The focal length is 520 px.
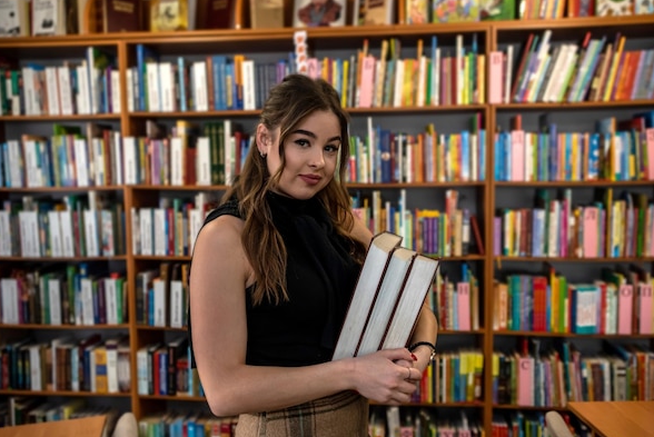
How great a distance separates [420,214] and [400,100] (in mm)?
584

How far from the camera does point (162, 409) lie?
2990 millimetres

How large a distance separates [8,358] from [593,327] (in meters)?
3.09

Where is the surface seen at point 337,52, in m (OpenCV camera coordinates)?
(0.06, -0.93, 2.90)

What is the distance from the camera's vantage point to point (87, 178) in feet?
9.06

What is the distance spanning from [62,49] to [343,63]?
5.16ft

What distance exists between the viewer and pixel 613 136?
8.15 feet

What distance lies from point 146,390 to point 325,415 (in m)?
2.02

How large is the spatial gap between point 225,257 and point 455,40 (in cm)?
221

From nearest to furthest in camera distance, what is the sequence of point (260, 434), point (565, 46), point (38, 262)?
point (260, 434) < point (565, 46) < point (38, 262)

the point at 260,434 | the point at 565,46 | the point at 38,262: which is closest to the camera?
the point at 260,434

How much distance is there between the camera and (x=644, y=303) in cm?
250

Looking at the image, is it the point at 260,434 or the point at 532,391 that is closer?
the point at 260,434

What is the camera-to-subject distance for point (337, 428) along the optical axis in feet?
3.50

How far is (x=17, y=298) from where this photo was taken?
2822 mm

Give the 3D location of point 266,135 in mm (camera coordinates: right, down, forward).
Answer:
(-128, -176, 1090)

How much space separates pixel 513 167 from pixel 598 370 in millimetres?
1098

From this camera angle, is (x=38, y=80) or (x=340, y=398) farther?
(x=38, y=80)

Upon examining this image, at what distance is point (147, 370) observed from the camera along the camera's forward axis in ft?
9.08

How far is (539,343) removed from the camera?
2.74 metres

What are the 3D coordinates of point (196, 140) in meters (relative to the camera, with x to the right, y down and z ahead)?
(-0.71, -0.42, 2.80)

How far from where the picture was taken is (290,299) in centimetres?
102

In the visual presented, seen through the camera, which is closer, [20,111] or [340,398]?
[340,398]
